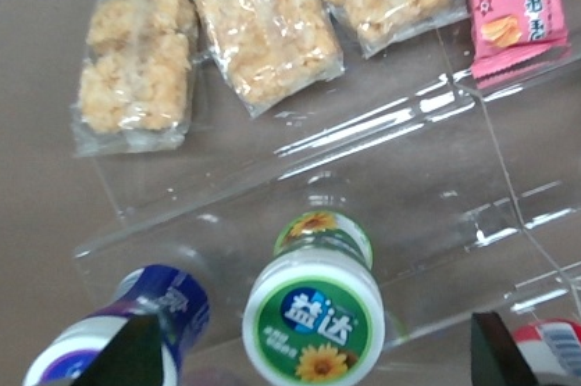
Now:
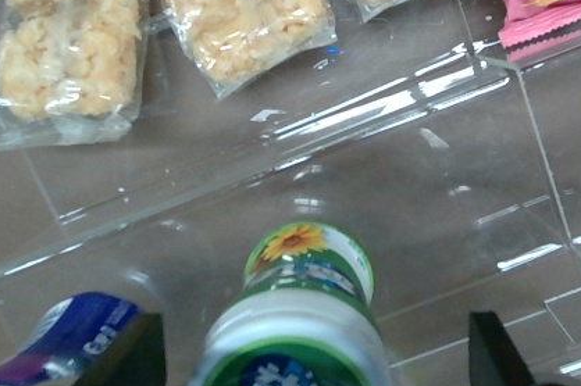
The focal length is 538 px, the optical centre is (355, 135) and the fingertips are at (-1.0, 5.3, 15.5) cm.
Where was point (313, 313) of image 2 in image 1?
[331, 262]
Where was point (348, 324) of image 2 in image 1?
[354, 270]
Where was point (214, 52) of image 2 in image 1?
[249, 81]
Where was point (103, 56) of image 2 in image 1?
[164, 84]
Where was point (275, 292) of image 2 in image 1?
[303, 250]
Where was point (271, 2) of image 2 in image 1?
[294, 43]
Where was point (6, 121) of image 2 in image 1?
[86, 134]
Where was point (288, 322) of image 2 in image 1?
[313, 267]
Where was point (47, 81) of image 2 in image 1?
[120, 103]
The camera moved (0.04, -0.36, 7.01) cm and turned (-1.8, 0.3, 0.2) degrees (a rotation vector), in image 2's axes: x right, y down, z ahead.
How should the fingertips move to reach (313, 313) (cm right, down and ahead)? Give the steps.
Same point in image 1: (331, 262)
Lens distortion: small
With the camera's turn undone = (331, 262) rotated by (1.8, -0.3, -0.2) degrees = (329, 244)
Parallax in y = 244 - 313 = -69 px
Pixels from centre = 244 - 135 = 109 px
Depth = (focal length * move down - pixels from centre * move ahead) / parallax = (538 * (-0.36) - 109 * 7.01) / (-69) = (-193.68 - 764.09) / (-69) = -957.77 / (-69) = 13.9 cm
Right of the camera = (x - centre x) * depth / focal length = (313 - 355) * 13.9 / 538 = -1.1 cm
Down from the camera = (y - centre y) * depth / focal length = (313 - 135) * 13.9 / 538 = 4.6 cm
From the fingertips = (right, down, depth) - fingertips = (-1.1, 4.6, 13.9) - (-1.0, 5.3, 15.5) = (-0.1, -0.7, -1.6) cm
Between the fingers? yes
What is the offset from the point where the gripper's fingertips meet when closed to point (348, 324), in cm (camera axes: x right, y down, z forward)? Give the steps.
Same point in image 1: (354, 270)
Lens distortion: small
With the camera's turn undone = (354, 270) rotated by (1.8, -0.3, -0.2) degrees = (352, 252)
Parallax in y = 252 - 324 = -72 px
Pixels from centre = 252 - 135 = 117 px
Depth = (focal length * move down - pixels from centre * move ahead) / parallax = (538 * (-0.36) - 117 * 7.01) / (-72) = (-193.68 - 820.17) / (-72) = -1013.85 / (-72) = 14.1 cm
Right of the camera = (x - centre x) * depth / focal length = (348 - 355) * 14.1 / 538 = -0.2 cm
Down from the camera = (y - centre y) * depth / focal length = (324 - 135) * 14.1 / 538 = 5.0 cm
From the fingertips = (right, down, depth) - fingertips = (-0.2, 5.0, 14.1) - (-1.0, 5.3, 15.5) = (0.8, -0.3, -1.4) cm
Between the fingers? yes
